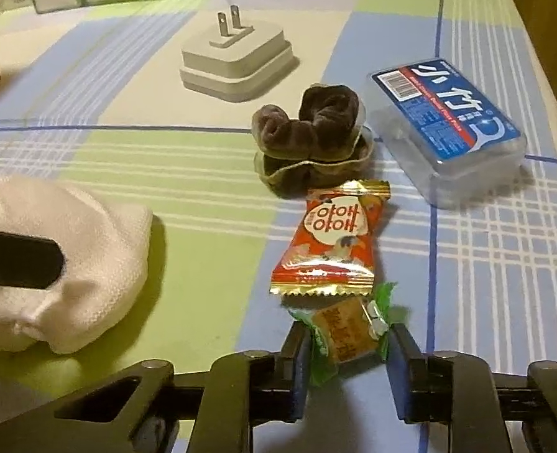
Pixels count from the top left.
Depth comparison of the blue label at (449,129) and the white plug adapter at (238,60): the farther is the white plug adapter.
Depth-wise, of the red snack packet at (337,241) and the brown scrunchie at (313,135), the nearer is the red snack packet.
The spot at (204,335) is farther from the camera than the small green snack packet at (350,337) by 4.4 centimetres.
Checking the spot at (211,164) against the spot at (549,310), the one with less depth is the spot at (549,310).
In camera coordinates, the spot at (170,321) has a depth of 19.4 centimetres.
